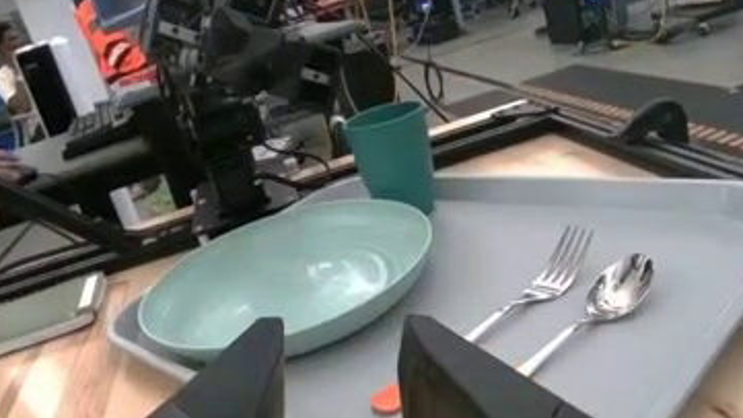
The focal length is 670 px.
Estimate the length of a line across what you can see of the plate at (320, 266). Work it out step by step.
Real span ≈ 24.3 cm
Edge pixels: (144, 332), (431, 237)
Span in the image = √((431 − 144)² + (332 − 237)²) = 302 px
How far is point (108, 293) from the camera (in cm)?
73.3
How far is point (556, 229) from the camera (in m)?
0.534
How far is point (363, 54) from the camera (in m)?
0.716
